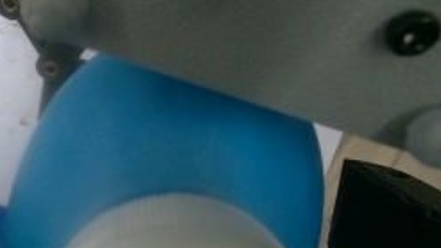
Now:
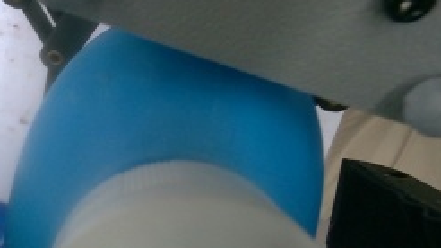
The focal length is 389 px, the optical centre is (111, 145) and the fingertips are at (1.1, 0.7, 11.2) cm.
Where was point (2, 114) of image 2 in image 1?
[2, 115]
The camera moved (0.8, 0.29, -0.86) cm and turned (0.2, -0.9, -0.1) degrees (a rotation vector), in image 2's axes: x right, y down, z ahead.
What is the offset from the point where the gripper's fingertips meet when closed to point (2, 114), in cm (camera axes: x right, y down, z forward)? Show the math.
In image 1: (2, 115)
Lens distortion: small
With the camera's turn undone = (2, 115) rotated by (-0.2, 0.9, 0.1) degrees = (9, 116)
Disparity in x = 9 - 2 = 7 px, too small to triangulate
Depth ≈ 34.2 cm
Right of the camera = (x - centre x) × depth / focal length = (2 - 111) × 34.2 / 389 = -9.6 cm
Down from the camera = (y - centre y) × depth / focal length = (114 - 145) × 34.2 / 389 = -2.7 cm
From the fingertips = (right, down, depth) - fingertips = (-9.6, -2.7, 34.2) - (1.1, 0.7, 11.2) = (-10.7, -3.4, 23.0) cm
Is that point where the fingertips would close? no
